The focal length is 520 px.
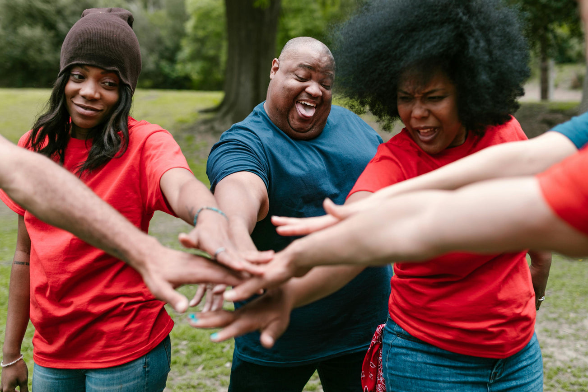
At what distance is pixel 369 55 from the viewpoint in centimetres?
244

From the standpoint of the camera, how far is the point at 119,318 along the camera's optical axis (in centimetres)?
227

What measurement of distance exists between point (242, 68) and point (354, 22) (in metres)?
11.9

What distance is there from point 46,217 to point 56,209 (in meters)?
0.05

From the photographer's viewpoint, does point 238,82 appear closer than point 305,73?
No

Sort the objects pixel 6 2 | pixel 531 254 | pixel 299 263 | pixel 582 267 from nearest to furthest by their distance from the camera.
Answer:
pixel 299 263, pixel 531 254, pixel 582 267, pixel 6 2

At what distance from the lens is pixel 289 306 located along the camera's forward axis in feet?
6.40

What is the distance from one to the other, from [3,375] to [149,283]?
4.08 ft

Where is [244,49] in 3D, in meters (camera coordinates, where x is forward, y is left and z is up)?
(13.97, 1.35, 3.95)

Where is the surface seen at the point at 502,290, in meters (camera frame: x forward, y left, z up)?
(2.12, -0.86, -0.39)

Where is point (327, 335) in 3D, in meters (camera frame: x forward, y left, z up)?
(2.88, -0.19, -0.78)

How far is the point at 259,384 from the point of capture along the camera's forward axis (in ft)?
9.56

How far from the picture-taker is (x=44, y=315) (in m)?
2.29

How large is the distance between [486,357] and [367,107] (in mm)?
1460

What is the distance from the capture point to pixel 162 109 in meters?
18.2

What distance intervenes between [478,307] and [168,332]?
140 centimetres

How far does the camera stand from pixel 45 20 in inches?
1125

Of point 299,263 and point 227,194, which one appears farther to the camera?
point 227,194

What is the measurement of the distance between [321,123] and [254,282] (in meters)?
1.39

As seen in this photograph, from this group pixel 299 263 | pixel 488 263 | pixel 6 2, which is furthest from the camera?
pixel 6 2

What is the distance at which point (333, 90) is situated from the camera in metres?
2.99

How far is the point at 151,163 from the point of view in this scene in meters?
2.26
